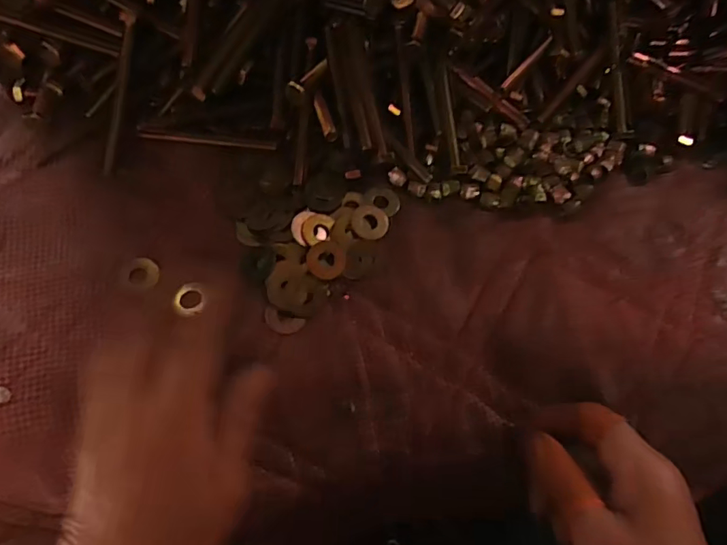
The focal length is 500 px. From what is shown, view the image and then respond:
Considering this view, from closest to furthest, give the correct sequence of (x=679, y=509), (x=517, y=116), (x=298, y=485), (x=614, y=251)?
(x=679, y=509) < (x=298, y=485) < (x=614, y=251) < (x=517, y=116)

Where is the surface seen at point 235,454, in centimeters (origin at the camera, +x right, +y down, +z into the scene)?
(-5.6, 8.0, 22.4)

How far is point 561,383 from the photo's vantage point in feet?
0.98

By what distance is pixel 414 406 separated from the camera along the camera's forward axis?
295 mm

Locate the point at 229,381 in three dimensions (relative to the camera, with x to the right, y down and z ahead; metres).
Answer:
(-0.061, 0.049, 0.229)

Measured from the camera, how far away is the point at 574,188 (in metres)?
0.35

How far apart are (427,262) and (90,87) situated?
0.848 ft

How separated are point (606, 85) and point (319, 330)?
28.9cm

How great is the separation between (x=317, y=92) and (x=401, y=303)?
0.16 metres

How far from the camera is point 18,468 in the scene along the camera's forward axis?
0.26 metres

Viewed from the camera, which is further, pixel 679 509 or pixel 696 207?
pixel 696 207

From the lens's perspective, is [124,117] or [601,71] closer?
[124,117]

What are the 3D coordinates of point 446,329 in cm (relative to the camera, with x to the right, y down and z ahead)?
(5.0, 3.4, 30.5)

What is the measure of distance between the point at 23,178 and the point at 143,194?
81 mm

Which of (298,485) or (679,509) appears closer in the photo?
(679,509)

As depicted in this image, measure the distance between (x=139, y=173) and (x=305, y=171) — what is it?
112 millimetres

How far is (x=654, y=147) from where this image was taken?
0.37 metres

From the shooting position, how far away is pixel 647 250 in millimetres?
333

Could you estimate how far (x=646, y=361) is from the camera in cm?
29.8

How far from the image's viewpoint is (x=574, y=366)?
0.30 metres

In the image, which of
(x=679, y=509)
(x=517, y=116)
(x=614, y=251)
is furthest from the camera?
(x=517, y=116)

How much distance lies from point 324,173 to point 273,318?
10.9 centimetres

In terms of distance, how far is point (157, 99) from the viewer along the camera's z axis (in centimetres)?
34.8
